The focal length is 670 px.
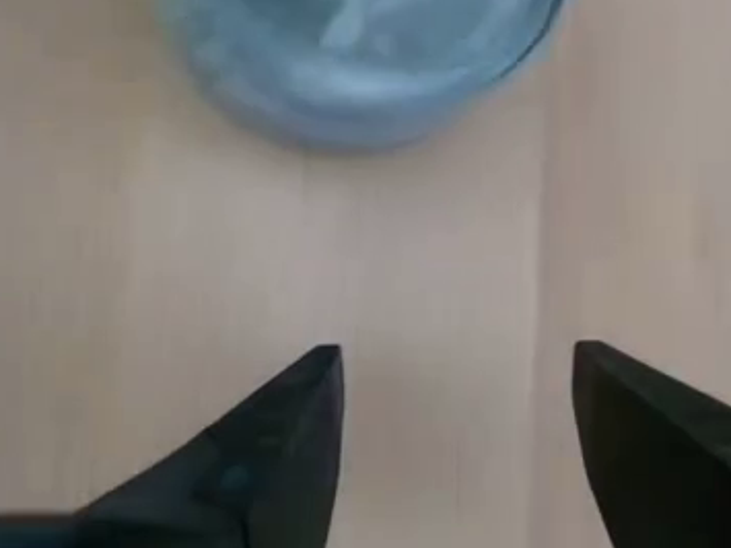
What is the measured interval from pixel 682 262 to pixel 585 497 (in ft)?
0.209

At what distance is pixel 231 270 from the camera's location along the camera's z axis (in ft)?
0.457

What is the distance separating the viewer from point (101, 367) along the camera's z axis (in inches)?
4.86

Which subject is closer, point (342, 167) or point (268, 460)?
point (268, 460)

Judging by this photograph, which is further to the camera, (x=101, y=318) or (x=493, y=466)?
(x=493, y=466)

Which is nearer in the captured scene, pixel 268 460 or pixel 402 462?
pixel 268 460

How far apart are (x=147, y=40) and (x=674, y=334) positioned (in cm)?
14.1

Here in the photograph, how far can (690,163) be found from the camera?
0.562 feet

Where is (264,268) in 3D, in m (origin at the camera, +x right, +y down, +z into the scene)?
(-0.021, -0.001, 0.141)

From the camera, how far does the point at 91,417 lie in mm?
123

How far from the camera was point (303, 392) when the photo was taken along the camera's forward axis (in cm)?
8.5

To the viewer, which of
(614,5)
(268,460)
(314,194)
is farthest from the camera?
(614,5)

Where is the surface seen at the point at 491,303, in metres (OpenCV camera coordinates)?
(0.029, 0.007, 0.154)

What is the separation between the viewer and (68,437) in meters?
0.121

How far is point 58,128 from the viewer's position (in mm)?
133

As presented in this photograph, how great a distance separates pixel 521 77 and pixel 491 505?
101 mm

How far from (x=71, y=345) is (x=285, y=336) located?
0.135 feet

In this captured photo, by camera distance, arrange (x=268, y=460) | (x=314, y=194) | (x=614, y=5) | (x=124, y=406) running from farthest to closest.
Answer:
(x=614, y=5)
(x=314, y=194)
(x=124, y=406)
(x=268, y=460)

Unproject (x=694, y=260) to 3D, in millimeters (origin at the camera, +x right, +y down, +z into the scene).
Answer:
(85, -3, 169)

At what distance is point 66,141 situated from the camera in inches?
5.22

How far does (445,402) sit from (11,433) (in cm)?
8.6

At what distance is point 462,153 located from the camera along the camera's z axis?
0.155 meters

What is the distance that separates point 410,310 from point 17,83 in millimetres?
92
